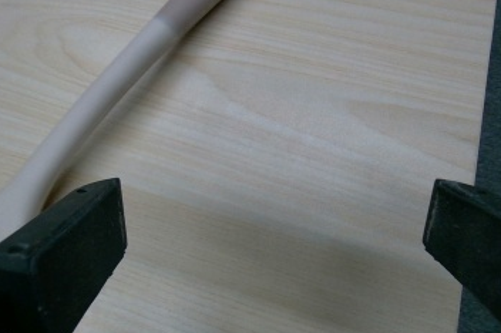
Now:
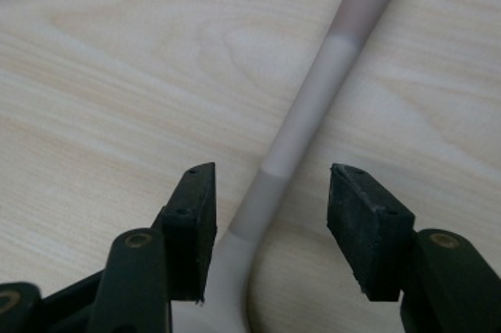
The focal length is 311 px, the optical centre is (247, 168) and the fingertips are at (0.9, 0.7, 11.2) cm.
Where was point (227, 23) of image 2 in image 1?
[62, 22]
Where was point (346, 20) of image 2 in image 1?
[168, 9]
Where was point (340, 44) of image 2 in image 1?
[158, 26]
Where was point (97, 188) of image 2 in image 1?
out of view
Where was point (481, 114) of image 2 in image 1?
[259, 78]
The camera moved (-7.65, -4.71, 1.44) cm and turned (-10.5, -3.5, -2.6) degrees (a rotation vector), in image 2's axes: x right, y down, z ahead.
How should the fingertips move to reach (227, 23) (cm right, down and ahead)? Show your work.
In image 1: (62, 22)
Lens distortion: small
With the camera's turn undone = (62, 22) rotated by (10.5, 3.5, 2.6) degrees = (76, -57)
Disparity in x = 76 - 227 = -151 px
Pixels from centre = 76 - 247 = -171 px
Depth = (focal length * move right - pixels from centre * move ahead) / disparity = (311 * (-7.65) - (-171) * 1.44) / (-151) = (-2379.15 - (-246.24)) / (-151) = -2132.91 / (-151) = 14.1 cm
Right of the camera = (x - centre x) * depth / focal length = (227 - 247) * 14.1 / 311 = -0.9 cm
Down from the camera = (y - centre y) * depth / focal length = (23 - 168) * 14.1 / 311 = -6.6 cm
From the fingertips = (right, down, depth) - fingertips = (-0.9, -6.6, 14.1) - (0.9, 0.7, 11.2) = (-1.8, -7.3, 2.9) cm
Between the fingers? no
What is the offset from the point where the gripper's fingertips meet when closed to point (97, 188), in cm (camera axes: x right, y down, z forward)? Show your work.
In image 1: out of view, so can't triangulate
Depth by eye ≈ 14.0 cm
Right of the camera = (x - centre x) * depth / focal length = (97 - 247) * 14.0 / 311 = -6.8 cm
Down from the camera = (y - centre y) * depth / focal length = (188 - 168) * 14.0 / 311 = 0.9 cm
From the fingertips = (right, down, depth) - fingertips = (-6.8, 0.9, 14.0) - (0.9, 0.7, 11.2) = (-7.7, 0.2, 2.8) cm
Between the fingers? no
